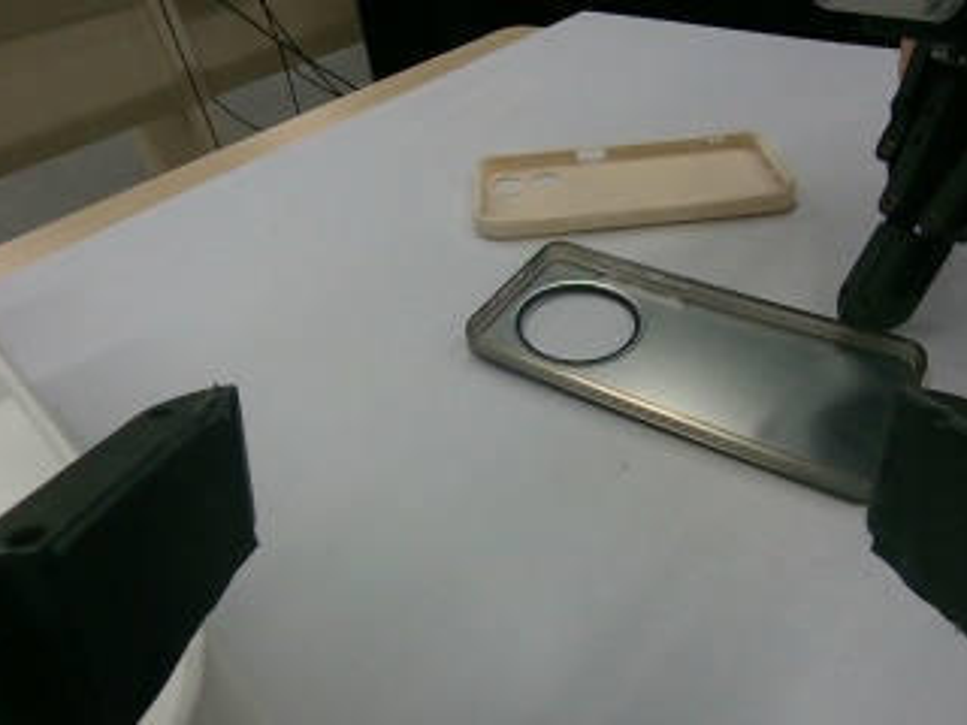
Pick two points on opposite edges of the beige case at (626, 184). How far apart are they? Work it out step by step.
True size ≈ 16.9 cm
Endpoints: (479, 199), (783, 170)
Apparent size = √((783 - 479)² + (199 - 170)²) = 305 px
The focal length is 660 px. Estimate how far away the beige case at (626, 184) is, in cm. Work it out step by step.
Distance from the camera = focal length × true size / apparent size = 660 × 16.9 / 305 = 36.6 cm
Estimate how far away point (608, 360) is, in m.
0.266
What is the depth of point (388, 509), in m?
0.222
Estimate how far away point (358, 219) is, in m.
0.378
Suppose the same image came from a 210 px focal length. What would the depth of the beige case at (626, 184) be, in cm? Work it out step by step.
Distance from the camera = focal length × true size / apparent size = 210 × 16.9 / 305 = 11.6 cm
